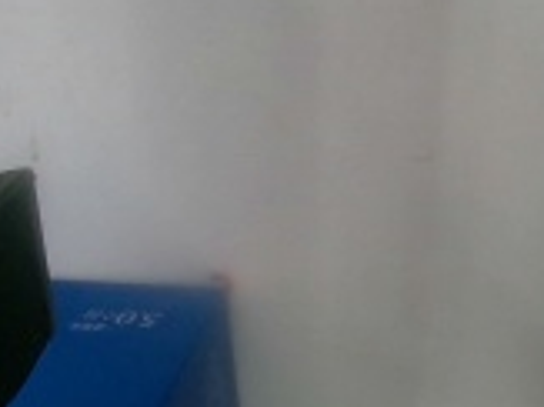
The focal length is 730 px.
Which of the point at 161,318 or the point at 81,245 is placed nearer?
the point at 161,318

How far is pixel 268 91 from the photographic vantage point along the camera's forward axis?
27.5cm

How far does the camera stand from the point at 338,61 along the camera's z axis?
0.265m

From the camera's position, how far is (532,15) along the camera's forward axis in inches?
9.60

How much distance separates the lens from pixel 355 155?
277 millimetres

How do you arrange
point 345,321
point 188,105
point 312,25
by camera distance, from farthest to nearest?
1. point 345,321
2. point 188,105
3. point 312,25

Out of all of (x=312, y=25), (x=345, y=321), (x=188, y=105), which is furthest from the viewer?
(x=345, y=321)

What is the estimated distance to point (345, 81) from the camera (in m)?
0.267

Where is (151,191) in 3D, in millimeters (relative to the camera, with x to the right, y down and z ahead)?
(-49, -5, 302)

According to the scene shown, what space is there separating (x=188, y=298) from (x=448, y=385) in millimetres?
117

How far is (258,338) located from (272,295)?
0.023 meters

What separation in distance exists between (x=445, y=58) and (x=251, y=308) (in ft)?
0.440

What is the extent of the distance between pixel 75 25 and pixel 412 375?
19.9 centimetres

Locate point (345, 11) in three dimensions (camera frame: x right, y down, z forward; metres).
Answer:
(0.027, -0.069, 0.257)

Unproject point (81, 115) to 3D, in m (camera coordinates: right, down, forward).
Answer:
(-0.075, -0.036, 0.295)

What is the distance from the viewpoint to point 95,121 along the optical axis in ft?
0.966

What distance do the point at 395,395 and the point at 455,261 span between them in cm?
7.1

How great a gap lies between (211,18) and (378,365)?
0.161m

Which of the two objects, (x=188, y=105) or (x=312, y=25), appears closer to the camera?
(x=312, y=25)

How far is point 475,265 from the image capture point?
28.6 cm

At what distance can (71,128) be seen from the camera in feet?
0.978

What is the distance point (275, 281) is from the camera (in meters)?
0.307

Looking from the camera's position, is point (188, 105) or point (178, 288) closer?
point (188, 105)
